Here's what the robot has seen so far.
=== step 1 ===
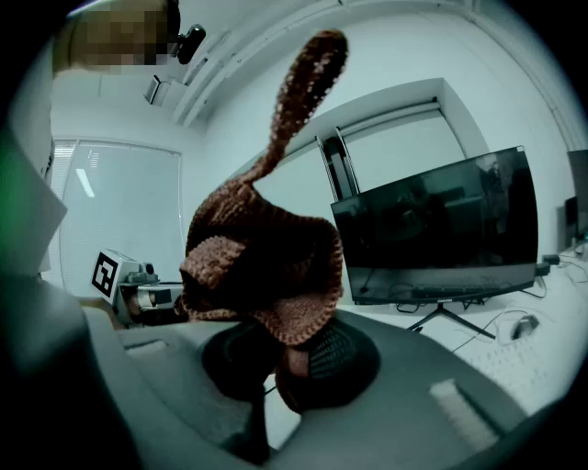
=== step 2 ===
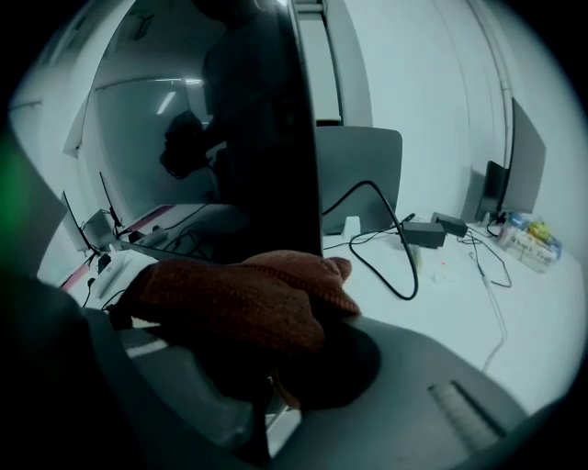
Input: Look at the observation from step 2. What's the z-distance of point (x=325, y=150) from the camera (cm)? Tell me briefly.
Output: Estimated at 25.6 cm.
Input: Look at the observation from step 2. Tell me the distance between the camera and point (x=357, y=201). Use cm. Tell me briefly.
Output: Approximately 31.9 cm.
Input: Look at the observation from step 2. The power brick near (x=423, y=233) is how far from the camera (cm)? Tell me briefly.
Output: 22.6 cm from the camera.
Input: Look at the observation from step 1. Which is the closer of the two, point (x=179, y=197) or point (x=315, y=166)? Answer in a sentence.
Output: Point (x=315, y=166) is nearer the lens.
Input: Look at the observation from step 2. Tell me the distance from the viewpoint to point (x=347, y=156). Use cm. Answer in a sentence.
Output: It's roughly 26.1 cm from the lens.
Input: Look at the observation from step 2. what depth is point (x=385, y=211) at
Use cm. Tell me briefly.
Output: 32.8 cm, roughly.
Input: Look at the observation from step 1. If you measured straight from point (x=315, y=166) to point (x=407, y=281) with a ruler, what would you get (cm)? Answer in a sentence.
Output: I'd say 80.5 cm.
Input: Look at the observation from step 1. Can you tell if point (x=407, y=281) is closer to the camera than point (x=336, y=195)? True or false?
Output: true
